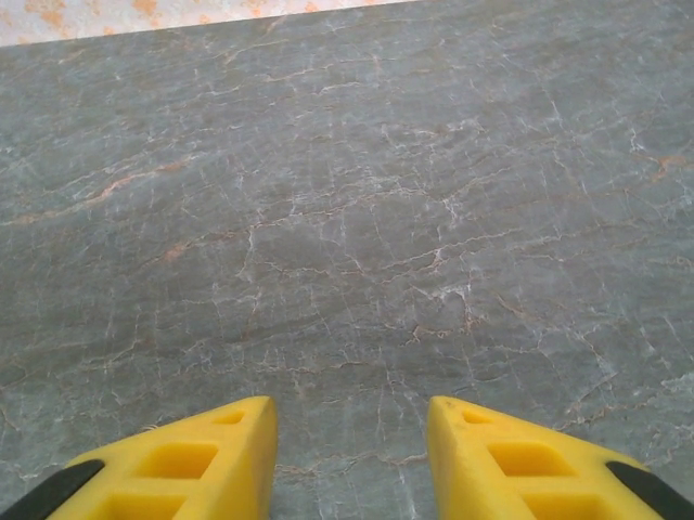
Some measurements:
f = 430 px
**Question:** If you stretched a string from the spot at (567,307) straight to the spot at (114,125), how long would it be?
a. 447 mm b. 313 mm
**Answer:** a

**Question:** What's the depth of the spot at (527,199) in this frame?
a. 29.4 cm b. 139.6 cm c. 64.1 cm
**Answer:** a

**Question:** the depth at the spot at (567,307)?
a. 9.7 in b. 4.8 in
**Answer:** a

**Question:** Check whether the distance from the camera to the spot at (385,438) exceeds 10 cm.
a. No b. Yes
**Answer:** b

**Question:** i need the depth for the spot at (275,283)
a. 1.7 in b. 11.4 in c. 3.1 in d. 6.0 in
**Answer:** b

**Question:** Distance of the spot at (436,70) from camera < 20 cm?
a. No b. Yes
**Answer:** a

